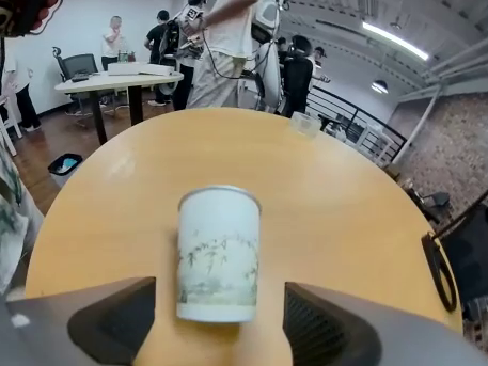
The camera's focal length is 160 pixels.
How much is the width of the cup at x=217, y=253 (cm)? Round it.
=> 6 cm
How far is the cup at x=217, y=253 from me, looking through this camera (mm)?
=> 101 mm
